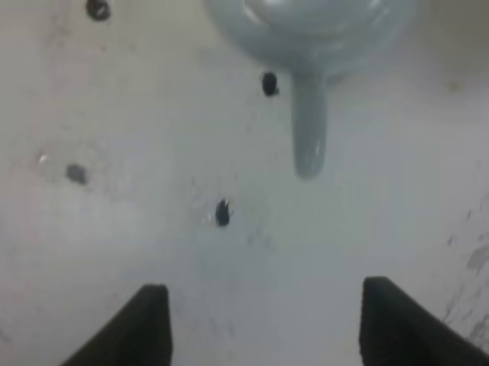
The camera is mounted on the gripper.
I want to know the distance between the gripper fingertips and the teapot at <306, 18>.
Approximately 12.9 cm.
